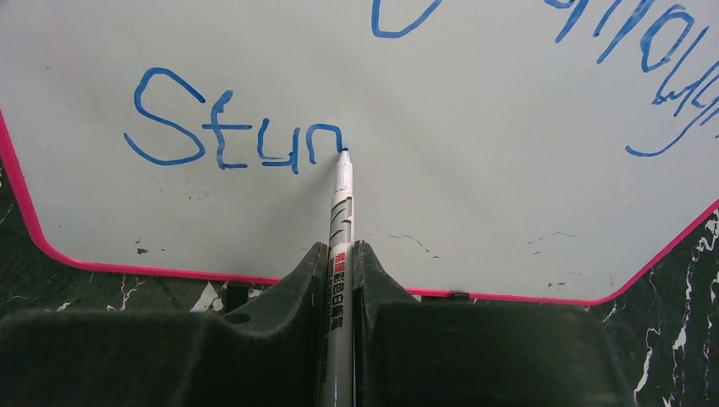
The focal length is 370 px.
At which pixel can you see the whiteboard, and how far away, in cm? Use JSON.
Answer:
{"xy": [475, 212], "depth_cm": 22.8}

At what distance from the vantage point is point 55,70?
0.147m

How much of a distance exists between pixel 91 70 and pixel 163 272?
0.125m

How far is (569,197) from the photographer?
230 millimetres

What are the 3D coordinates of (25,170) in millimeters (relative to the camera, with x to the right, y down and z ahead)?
(-158, -17, 171)

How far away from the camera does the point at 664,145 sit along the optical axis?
212 mm

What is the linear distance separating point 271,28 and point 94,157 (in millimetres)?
106

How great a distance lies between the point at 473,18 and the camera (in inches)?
5.99

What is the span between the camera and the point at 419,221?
0.228 metres

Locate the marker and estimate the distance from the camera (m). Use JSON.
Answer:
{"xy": [342, 199], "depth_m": 0.159}

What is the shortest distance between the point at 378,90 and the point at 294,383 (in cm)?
13.7

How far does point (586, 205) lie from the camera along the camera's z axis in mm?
237

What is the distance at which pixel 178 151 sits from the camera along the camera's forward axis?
17.7 cm

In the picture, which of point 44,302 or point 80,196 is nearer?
point 80,196

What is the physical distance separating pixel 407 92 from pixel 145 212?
15.1cm

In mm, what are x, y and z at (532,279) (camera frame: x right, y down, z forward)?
(133, 55, 281)

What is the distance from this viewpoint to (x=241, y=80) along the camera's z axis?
0.522ft

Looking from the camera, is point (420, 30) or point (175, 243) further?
point (175, 243)

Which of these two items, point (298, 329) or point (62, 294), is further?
point (62, 294)
